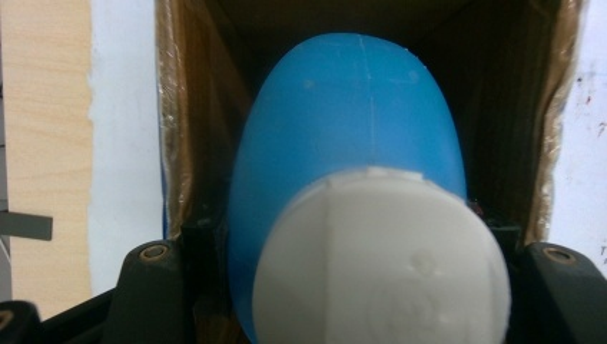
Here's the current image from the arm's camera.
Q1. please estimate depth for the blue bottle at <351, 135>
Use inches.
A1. 2.9 in

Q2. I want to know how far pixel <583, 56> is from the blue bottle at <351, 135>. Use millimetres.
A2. 271 mm

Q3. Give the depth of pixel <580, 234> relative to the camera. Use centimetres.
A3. 24.9 cm

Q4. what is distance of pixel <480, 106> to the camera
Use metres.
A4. 0.102 m

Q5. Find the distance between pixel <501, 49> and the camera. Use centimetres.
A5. 9.7 cm

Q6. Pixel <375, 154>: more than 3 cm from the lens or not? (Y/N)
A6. Y

